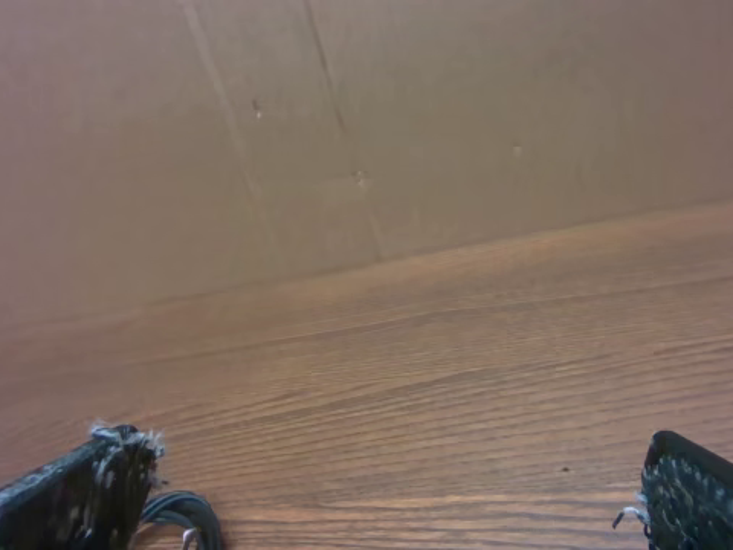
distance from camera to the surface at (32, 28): 24.6 inches
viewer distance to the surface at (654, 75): 19.7 inches
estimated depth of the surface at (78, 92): 25.6 inches
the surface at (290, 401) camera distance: 17.5 inches
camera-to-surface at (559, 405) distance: 13.3 inches
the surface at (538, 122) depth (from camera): 21.5 inches
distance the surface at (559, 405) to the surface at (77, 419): 18.7 inches
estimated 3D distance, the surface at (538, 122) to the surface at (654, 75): 5.0 inches
